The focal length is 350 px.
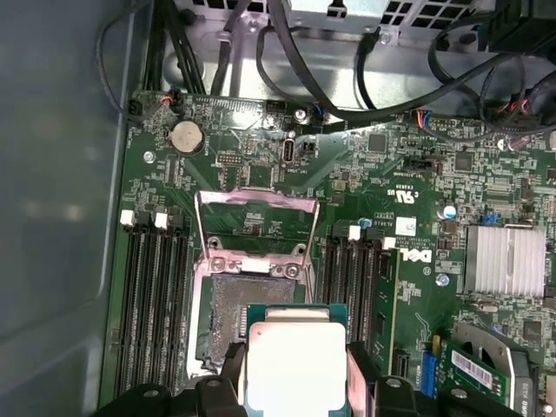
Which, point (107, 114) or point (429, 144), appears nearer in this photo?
point (107, 114)

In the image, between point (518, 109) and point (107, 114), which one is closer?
point (107, 114)

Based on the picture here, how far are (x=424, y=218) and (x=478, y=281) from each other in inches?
1.94

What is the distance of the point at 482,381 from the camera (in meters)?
0.164

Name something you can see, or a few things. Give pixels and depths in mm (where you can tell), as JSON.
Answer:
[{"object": "open motherboard socket", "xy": [248, 301]}, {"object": "cpu", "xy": [292, 370], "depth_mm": 147}]

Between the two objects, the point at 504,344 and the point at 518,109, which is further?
the point at 518,109

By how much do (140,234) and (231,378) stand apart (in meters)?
0.129

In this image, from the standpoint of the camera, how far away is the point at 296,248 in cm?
21.9

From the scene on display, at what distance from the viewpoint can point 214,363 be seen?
0.698ft

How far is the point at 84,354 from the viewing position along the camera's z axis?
198 mm

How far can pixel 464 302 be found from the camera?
0.221 metres

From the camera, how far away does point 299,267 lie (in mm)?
214

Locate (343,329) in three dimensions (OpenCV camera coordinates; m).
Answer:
(0.029, 0.051, 0.152)

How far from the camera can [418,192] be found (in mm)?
224

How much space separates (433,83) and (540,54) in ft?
0.221

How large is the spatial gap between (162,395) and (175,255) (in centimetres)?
12.5

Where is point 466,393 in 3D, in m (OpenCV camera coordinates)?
(0.057, 0.054, 0.101)

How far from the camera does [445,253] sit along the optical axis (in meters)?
0.222
